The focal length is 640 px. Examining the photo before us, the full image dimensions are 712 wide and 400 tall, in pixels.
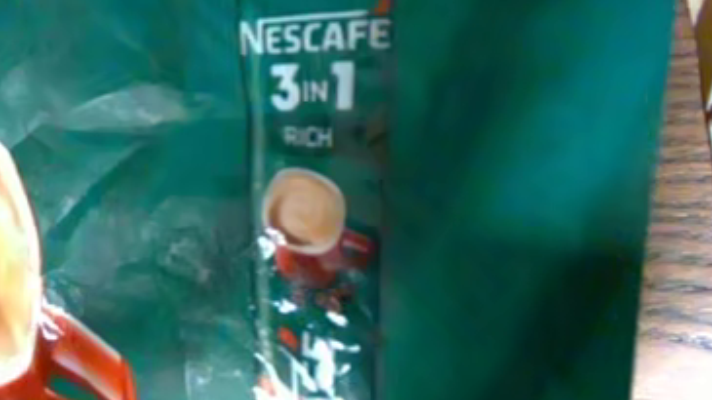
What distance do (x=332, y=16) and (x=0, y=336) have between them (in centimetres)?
7.1

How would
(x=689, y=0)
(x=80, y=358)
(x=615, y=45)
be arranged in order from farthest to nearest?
(x=689, y=0) → (x=80, y=358) → (x=615, y=45)

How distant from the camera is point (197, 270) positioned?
7.2 centimetres

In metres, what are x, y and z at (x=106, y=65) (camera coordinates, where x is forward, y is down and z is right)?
(0.071, -0.016, -0.029)

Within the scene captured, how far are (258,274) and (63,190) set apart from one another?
3.1cm

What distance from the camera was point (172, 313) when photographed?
0.07 meters

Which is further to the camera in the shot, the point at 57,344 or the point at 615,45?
the point at 57,344

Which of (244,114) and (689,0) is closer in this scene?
(244,114)

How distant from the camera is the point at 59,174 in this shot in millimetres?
78

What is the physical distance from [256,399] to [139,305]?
0.065 ft

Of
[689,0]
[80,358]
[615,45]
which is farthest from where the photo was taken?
[689,0]

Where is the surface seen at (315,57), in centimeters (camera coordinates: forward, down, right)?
(6.0, -1.4, -0.4)

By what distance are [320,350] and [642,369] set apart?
0.08 meters

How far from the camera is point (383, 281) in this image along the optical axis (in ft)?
0.20

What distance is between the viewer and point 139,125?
0.07m

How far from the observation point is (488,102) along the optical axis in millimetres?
56

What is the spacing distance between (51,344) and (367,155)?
58mm

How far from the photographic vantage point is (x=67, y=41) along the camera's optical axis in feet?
0.23

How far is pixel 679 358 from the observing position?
0.12m

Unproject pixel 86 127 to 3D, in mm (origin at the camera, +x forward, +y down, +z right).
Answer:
(74, -9, -33)

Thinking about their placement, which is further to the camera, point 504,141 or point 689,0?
point 689,0

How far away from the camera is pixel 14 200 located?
83 mm
